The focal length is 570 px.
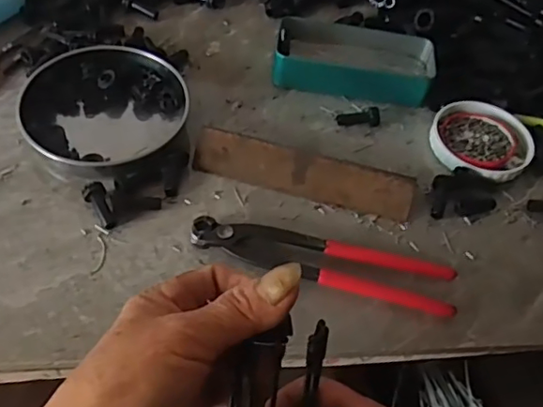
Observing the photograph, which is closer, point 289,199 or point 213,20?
point 289,199

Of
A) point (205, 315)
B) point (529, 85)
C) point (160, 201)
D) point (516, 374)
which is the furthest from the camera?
point (516, 374)

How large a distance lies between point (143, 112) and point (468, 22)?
0.37 m

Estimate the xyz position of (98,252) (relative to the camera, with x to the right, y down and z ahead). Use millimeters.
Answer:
(-130, 37, 423)

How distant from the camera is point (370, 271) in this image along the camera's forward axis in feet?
1.43

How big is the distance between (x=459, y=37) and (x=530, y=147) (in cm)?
15.1

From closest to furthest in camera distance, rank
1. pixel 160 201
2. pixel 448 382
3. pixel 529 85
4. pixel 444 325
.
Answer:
pixel 444 325, pixel 160 201, pixel 529 85, pixel 448 382

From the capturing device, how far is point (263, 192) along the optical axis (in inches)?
18.89

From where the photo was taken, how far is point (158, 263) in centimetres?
42.3

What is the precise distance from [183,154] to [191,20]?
0.21 meters

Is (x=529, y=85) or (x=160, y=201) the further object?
(x=529, y=85)

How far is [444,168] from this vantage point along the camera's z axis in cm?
51.9

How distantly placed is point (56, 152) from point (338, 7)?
0.37m

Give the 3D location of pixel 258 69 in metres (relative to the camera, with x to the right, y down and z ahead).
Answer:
(-0.013, -0.134, 0.574)

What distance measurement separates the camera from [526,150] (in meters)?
0.53

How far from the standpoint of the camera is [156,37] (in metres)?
0.59

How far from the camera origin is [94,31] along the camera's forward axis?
0.57m

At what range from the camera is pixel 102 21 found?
1.925 feet

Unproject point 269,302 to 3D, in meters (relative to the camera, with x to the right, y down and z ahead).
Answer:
(-0.001, 0.044, 0.254)

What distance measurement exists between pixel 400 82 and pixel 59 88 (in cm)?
32.1

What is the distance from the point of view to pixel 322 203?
1.565 ft

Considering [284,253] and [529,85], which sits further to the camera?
[529,85]

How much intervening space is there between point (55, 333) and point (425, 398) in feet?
3.23
